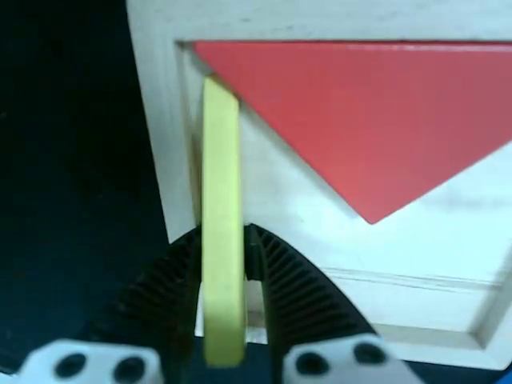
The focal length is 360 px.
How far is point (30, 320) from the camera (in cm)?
16.9
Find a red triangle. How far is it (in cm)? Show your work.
Location: (376, 112)
Edge pixels: (352, 42), (352, 207)
Apparent span = 207 - 42 = 165 px
Actual span: about 5.0 cm
Depth = focal length * actual span / apparent span = 360 * 5.0 / 165 = 10.9 cm
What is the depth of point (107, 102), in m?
0.111
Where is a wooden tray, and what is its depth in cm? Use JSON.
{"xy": [160, 120], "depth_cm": 10.9}
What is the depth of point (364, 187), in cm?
11.3
